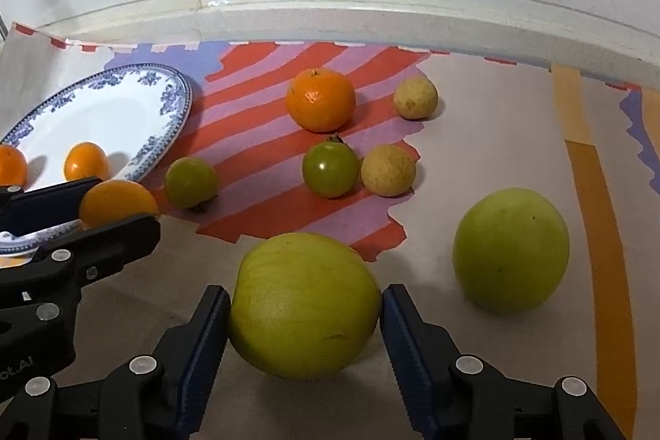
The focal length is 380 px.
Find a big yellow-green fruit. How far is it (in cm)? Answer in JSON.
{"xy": [307, 296], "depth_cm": 10.2}
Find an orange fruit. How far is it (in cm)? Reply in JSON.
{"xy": [321, 101], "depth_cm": 21.3}
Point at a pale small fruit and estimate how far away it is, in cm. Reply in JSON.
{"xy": [389, 170], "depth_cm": 17.7}
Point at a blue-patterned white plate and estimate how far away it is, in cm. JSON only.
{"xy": [132, 109], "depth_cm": 28.0}
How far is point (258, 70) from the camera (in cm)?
29.5
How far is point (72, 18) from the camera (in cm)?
37.9
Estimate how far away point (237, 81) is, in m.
0.29
